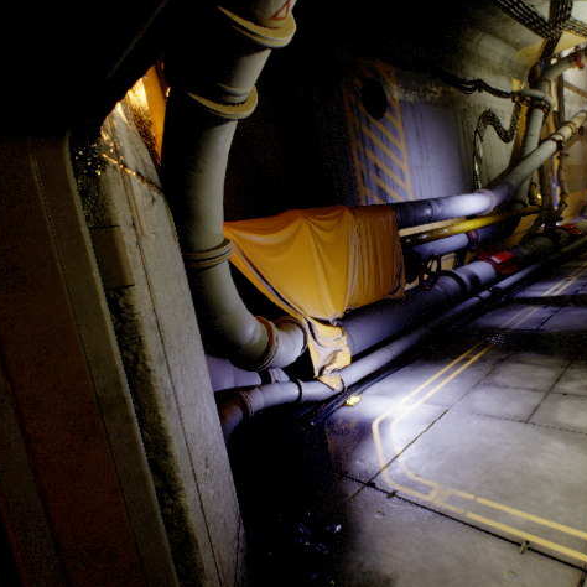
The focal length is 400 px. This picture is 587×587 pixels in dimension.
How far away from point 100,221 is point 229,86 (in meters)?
0.99

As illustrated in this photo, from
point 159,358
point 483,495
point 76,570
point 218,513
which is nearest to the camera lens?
point 76,570

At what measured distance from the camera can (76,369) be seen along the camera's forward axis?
1.12 meters

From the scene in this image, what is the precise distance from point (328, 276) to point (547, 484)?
11.2 ft

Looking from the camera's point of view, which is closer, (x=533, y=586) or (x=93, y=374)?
(x=93, y=374)

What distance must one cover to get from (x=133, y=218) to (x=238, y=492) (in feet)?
9.22

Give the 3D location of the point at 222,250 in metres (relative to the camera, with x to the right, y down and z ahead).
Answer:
(-0.45, -0.28, 2.54)

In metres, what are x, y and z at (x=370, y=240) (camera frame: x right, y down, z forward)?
(1.23, -0.84, 6.25)

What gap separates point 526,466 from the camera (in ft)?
10.1

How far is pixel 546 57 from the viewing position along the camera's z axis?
14.5m

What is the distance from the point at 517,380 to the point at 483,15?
35.7 feet

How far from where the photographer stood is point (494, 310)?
25.8ft

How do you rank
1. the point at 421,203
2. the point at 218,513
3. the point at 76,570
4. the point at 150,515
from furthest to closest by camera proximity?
the point at 421,203
the point at 218,513
the point at 150,515
the point at 76,570

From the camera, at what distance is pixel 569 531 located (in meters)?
2.39

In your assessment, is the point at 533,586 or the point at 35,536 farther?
the point at 533,586

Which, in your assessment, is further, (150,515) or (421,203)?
(421,203)

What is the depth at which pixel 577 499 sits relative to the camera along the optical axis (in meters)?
2.63

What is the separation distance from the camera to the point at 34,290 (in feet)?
3.49

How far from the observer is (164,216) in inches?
85.2

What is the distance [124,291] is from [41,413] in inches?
15.9

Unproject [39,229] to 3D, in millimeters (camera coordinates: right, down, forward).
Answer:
(-679, -172, 1077)

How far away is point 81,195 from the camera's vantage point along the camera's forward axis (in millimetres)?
1195

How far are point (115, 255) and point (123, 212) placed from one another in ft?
0.97
